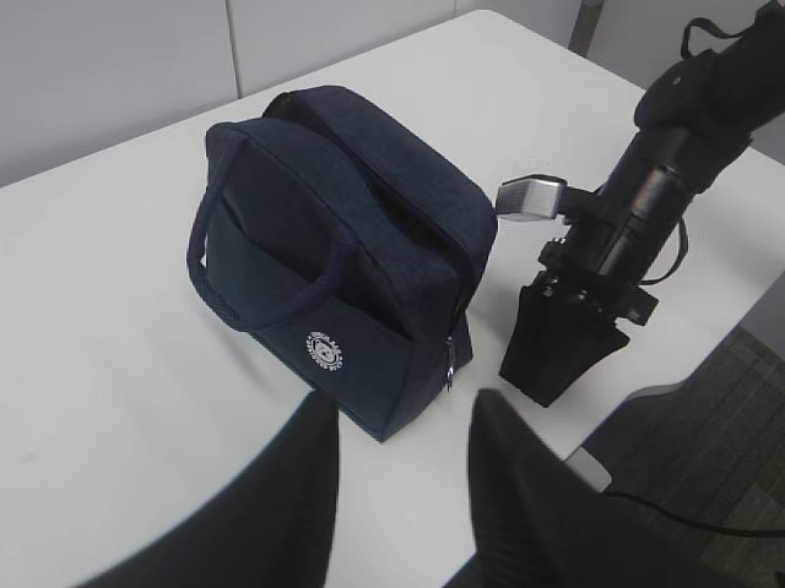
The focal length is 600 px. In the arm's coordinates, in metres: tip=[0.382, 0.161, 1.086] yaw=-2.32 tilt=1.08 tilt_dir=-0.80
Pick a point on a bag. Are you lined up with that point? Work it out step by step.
Bag: at (345, 268)
Going straight down, the gripper lands: below the picture
Gap right in the picture ≈ -0.017 m
Gap up in the picture ≈ 0.187 m
Picture right, in the arm's axes = (cos(yaw), sin(yaw)) = (cos(-2.32), sin(-2.32)) = (-0.681, -0.732)
Picture up, in the arm's axes = (-sin(yaw), cos(yaw)) = (0.732, -0.681)
Move = gap right * picture right + gap up * picture up = -0.017 * (-0.681, -0.732) + 0.187 * (0.732, -0.681) = (0.148, -0.115) m
New position = tip + move = (0.382, 0.161) + (0.148, -0.115) = (0.530, 0.046) m
Distance to move = sqrt(0.148^2 + (-0.115)^2) = 0.187 m
Lined up (within 0.02 m)? 0.187 >= 0.02, so no
